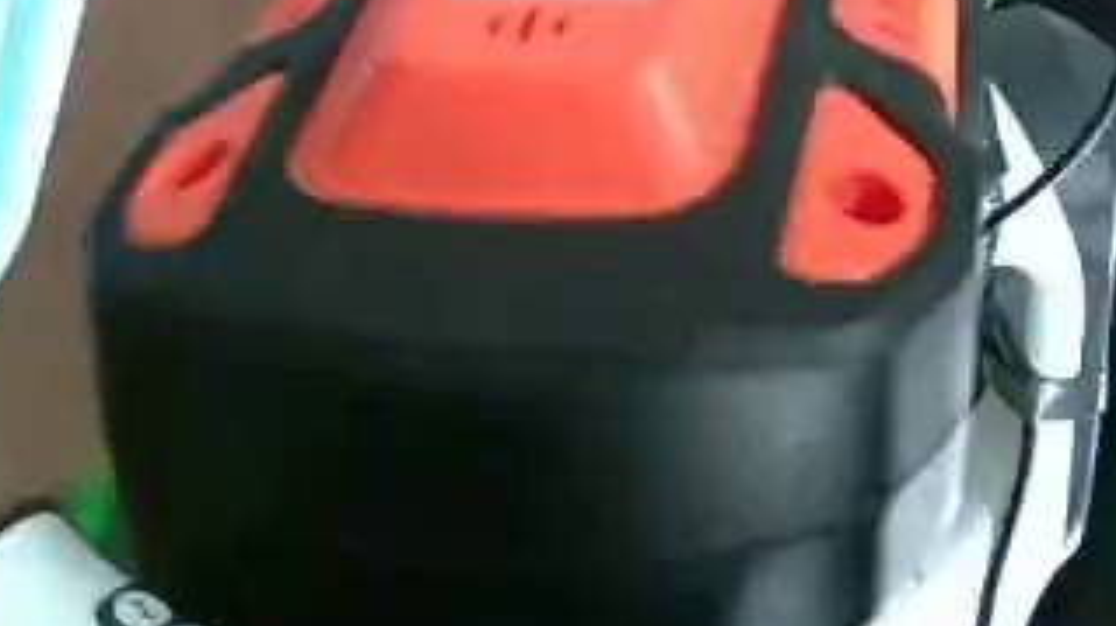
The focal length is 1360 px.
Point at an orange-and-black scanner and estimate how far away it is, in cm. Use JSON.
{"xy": [540, 292], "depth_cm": 8.3}
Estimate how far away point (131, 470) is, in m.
0.09
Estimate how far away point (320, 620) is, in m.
0.09
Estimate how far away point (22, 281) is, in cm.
83.1
